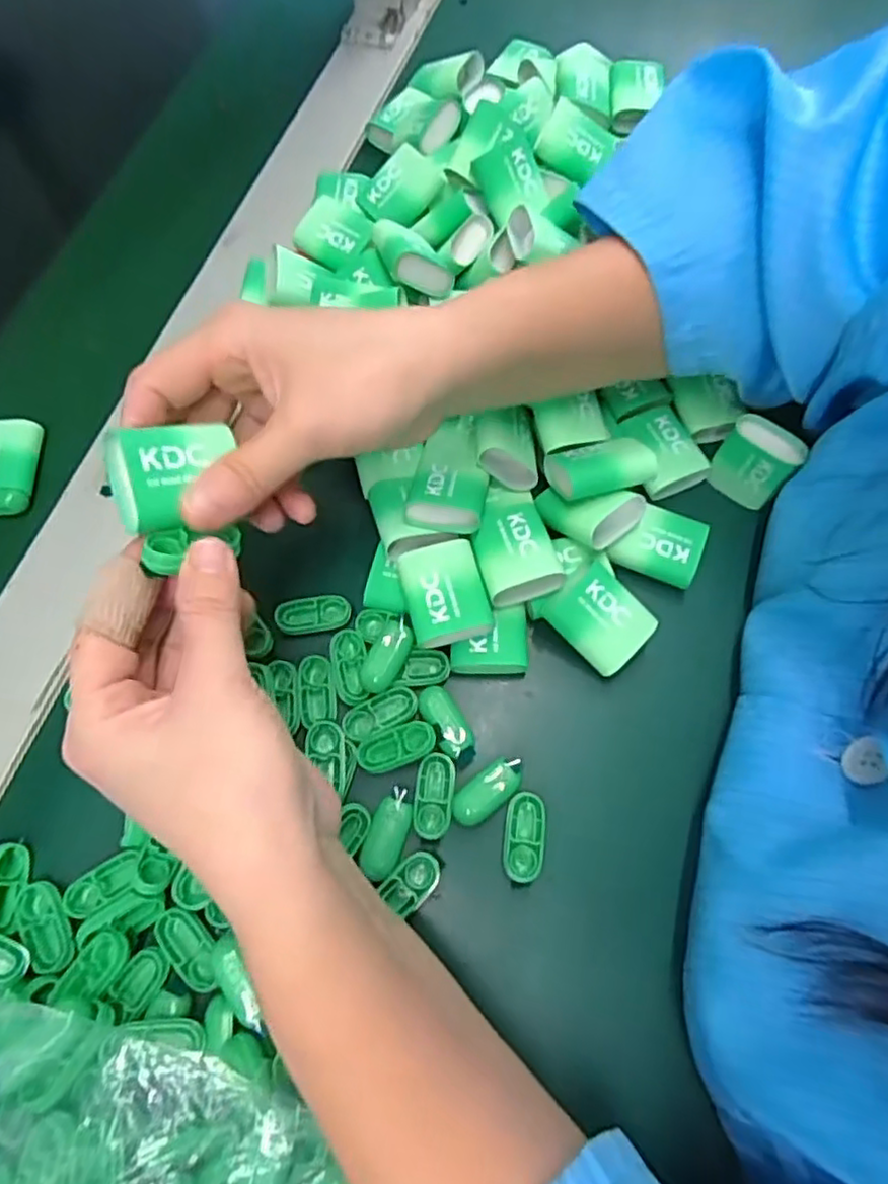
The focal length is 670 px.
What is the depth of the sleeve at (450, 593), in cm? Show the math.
Opposite edges: (431, 544), (459, 641)
Real span: about 4.4 cm
Span in the image = sqrt((459 - 431)^2 + (641 - 544)^2) = 101 px
Depth = focal length * real span / span in the image = 670 * 4.4 / 101 = 29.2 cm
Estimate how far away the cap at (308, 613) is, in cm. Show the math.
Opposite edges: (274, 621), (352, 611)
Real span: about 3.7 cm
Span in the image = sqrt((352 - 274)^2 + (621 - 611)^2) = 79 px
Depth = focal length * real span / span in the image = 670 * 3.7 / 79 = 31.4 cm
